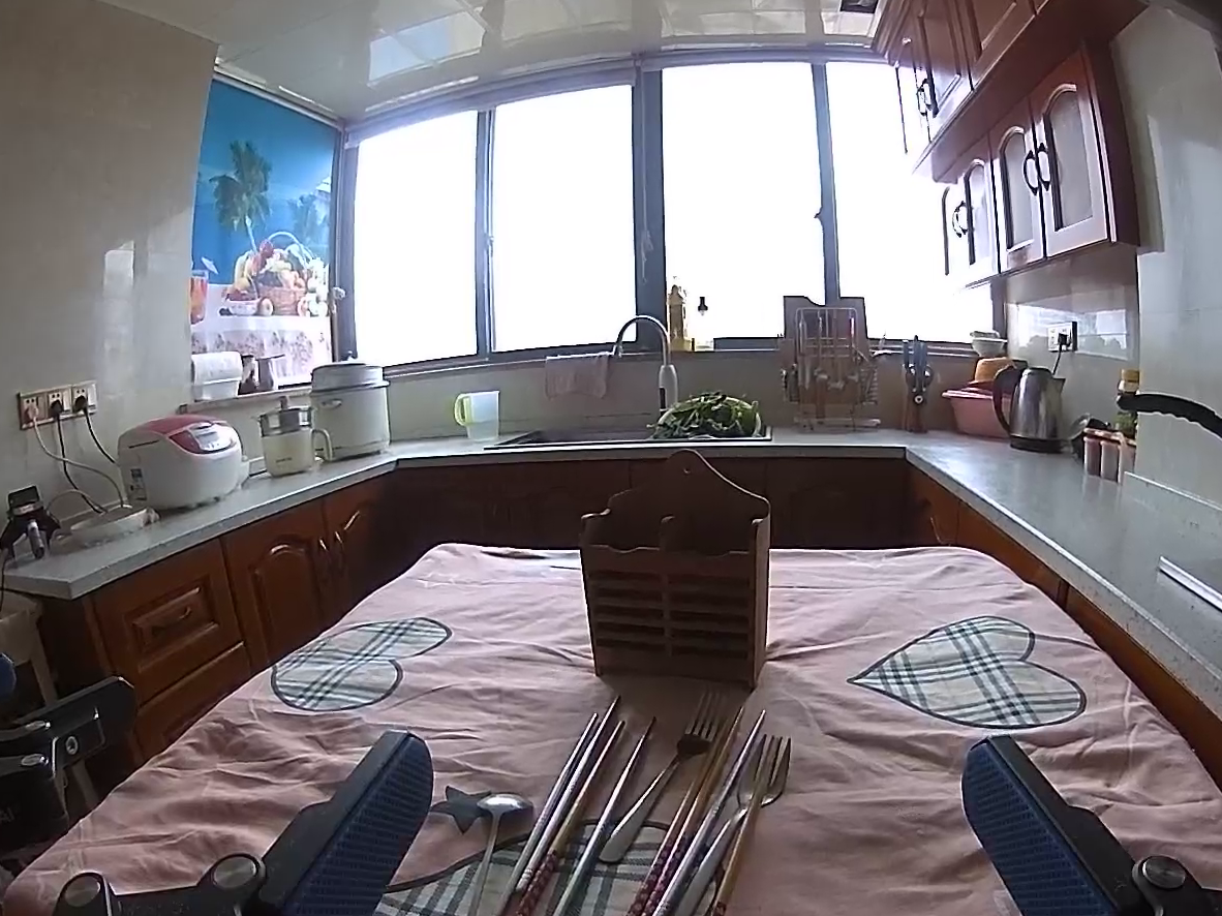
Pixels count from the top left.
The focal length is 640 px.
When the plaid heart at column 970, row 671 is dragged toward the photo's centre, which side of it trails, left or right?

Right

Would the plaid heart at column 970, row 671 need a longer hook than the kettle at column 1033, row 391 to pull it in to the camera?

No

To make the plaid heart at column 970, row 671 as far from the camera as the kettle at column 1033, row 391, which way would the plaid heart at column 970, row 671 need to move, toward the camera or away from the camera?

Away from the camera

Would you be wrong to say the plaid heart at column 970, row 671 is in neither the centre nor the right of the picture?

Yes

If something struck the kettle at column 1033, row 391 on its left as seen in the photo, would the kettle at column 1033, row 391 move toward the edge or the middle of the frame?

The edge

